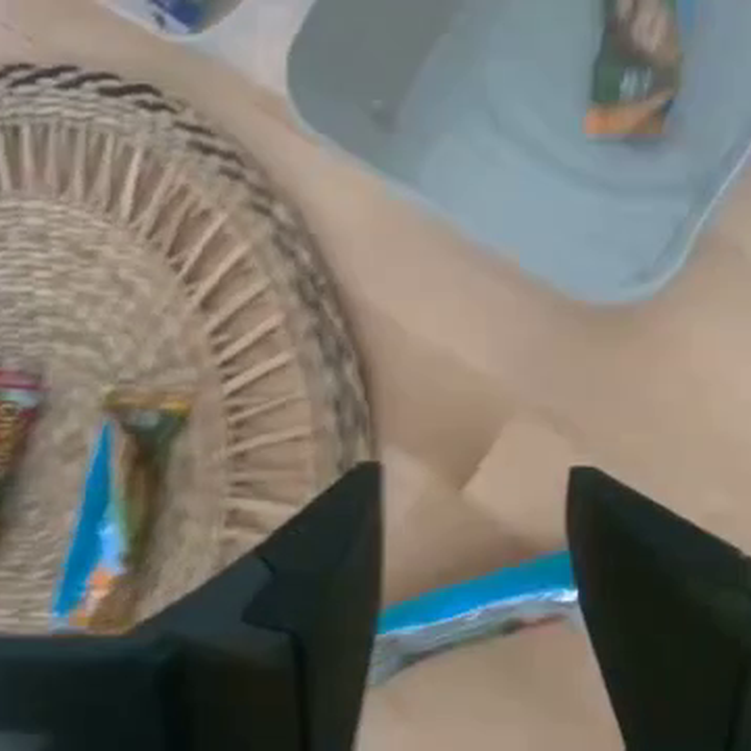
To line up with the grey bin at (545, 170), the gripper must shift right.
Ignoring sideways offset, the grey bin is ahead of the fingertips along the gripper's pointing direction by 176 mm.
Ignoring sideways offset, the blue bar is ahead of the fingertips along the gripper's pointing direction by 107 mm.
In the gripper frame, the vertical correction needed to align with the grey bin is 37 mm up.
